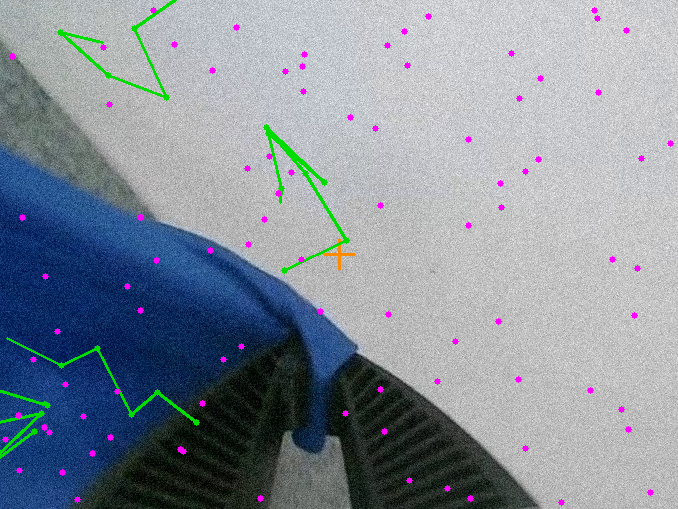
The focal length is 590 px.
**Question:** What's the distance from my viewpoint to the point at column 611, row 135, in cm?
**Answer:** About 30.1 cm.

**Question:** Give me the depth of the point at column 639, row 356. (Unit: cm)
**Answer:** It's about 32.1 cm away.

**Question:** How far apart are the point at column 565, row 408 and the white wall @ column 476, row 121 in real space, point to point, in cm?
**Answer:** Best guess: 16.2 cm.

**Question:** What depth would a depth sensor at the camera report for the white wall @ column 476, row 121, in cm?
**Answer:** The white wall @ column 476, row 121 sits about 30.7 cm away.

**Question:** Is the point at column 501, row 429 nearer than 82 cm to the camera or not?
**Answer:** Yes

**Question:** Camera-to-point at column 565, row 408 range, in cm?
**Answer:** The camera is 32.7 cm from the point at column 565, row 408.

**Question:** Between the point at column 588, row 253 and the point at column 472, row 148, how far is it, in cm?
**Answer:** Estimated: 8.2 cm.

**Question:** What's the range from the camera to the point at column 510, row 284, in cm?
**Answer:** I'd estimate 32.2 cm.

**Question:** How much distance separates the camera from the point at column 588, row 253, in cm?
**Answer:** Estimated at 31.4 cm.

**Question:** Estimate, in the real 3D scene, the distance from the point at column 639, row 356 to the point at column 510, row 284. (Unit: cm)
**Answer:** Roughly 7.8 cm in a straight line.

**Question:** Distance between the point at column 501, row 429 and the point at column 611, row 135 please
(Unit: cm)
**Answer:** Roughly 16.7 cm.

